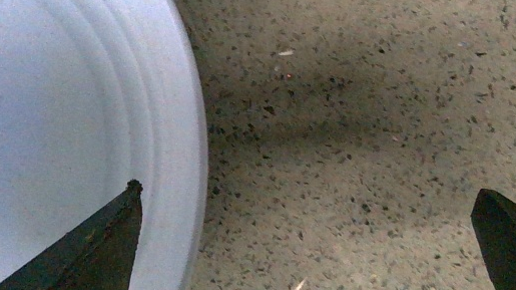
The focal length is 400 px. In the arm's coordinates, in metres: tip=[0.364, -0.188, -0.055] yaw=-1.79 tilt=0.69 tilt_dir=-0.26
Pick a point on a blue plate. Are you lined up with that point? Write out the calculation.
Blue plate: pixel (50, 96)
Spot straight below the gripper: (288, 194)
Gap right in the image: about -0.081 m
Gap up in the image: about 0.031 m
Image right, in the arm's axes = (cos(yaw), sin(yaw)) = (cos(-1.79), sin(-1.79)) = (-0.217, -0.976)
Image up, in the arm's axes = (-sin(yaw), cos(yaw)) = (0.976, -0.217)
Move = gap right * image right + gap up * image up = -0.081 * (-0.217, -0.976) + 0.031 * (0.976, -0.217) = (0.048, 0.072) m
New position = tip + move = (0.364, -0.188) + (0.048, 0.072) = (0.412, -0.116) m
Length of the move = sqrt(0.048^2 + 0.072^2) = 0.087 m
Lined up (within 0.02 m)? 0.087 >= 0.02, so no
